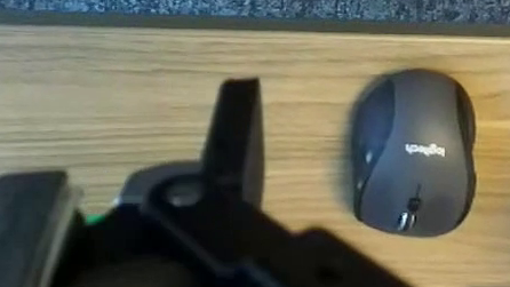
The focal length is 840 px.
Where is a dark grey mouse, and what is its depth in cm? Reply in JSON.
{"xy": [412, 143], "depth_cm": 42.8}
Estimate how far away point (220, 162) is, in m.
0.12
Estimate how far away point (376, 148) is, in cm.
43.6
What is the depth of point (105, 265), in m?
0.11
